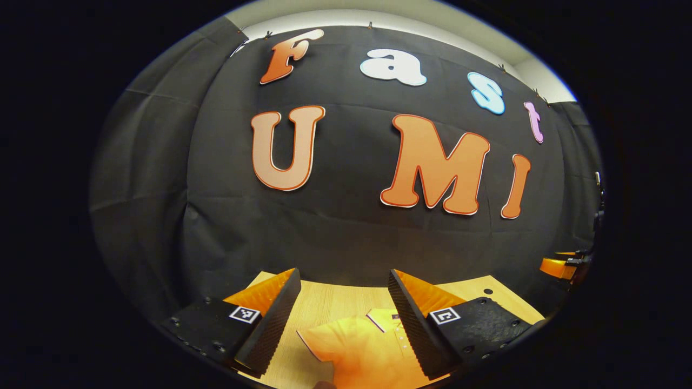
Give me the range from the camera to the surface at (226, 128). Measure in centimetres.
48.9
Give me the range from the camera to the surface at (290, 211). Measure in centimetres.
55.2
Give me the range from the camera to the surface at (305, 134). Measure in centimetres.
48.4
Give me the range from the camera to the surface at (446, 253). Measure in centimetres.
52.5
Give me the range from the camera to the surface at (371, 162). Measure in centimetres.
48.4
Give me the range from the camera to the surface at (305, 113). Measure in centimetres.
47.2
